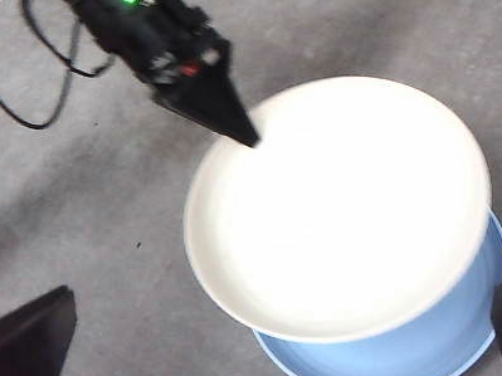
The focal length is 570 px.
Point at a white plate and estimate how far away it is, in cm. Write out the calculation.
Location: (327, 232)
Opposite edges: (185, 209), (488, 209)
Size in the image = 488 − 185 = 303 px
Physical size ≈ 19.3 cm
Depth = focal length × physical size / size in the image = 570 × 19.3 / 303 = 36.3 cm
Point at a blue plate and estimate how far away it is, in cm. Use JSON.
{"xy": [400, 364], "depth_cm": 39.8}
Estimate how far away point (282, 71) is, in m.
0.599
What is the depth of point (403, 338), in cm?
40.8
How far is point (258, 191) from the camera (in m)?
0.391
